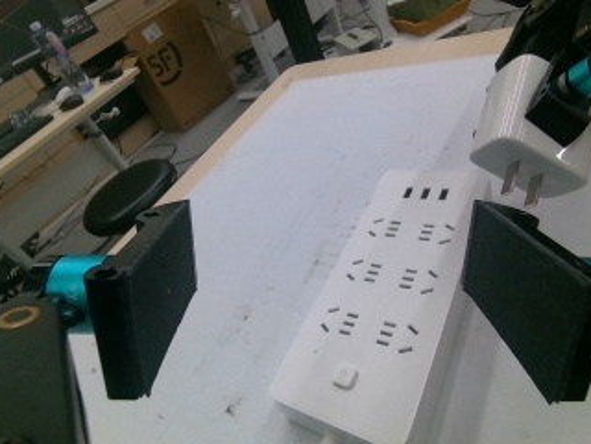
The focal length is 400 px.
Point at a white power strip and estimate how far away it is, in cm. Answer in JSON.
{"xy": [361, 374], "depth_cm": 22.7}
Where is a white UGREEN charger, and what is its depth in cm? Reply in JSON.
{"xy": [542, 167], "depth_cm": 17.7}
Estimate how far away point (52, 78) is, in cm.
164.3
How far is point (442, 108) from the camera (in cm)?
44.9
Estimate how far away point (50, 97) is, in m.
1.561
